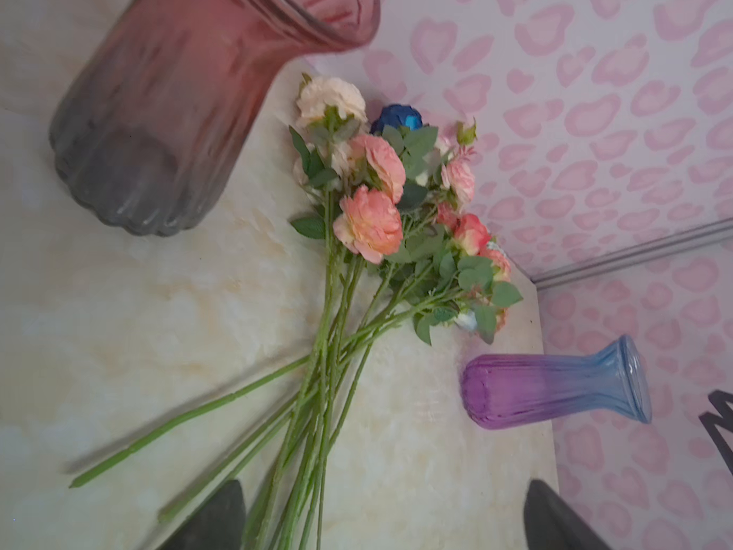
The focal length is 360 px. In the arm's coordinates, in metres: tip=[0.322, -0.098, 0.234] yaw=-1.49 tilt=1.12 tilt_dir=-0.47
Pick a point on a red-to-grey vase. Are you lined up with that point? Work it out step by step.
Red-to-grey vase: at (173, 118)
Going straight down, the gripper lands at: (128, 481)
Offset right in the picture ≈ -0.051 m (measured parallel to the ground, though from here the point appears right of the landing spot)
Offset up in the picture ≈ 0.159 m
Picture right, in the arm's axes = (cos(yaw), sin(yaw)) = (cos(-1.49), sin(-1.49)) = (0.081, -0.997)
Picture up, in the arm's axes = (-sin(yaw), cos(yaw)) = (0.997, 0.081)
Move = offset right * picture right + offset up * picture up = -0.051 * (0.081, -0.997) + 0.159 * (0.997, 0.081) = (0.154, 0.064) m
Goal = tip + move = (0.322, -0.098) + (0.154, 0.064) = (0.476, -0.034) m
Distance to move = sqrt(0.154^2 + 0.064^2) = 0.167 m
Lined up (within 0.02 m)? 0.167 >= 0.02, so no
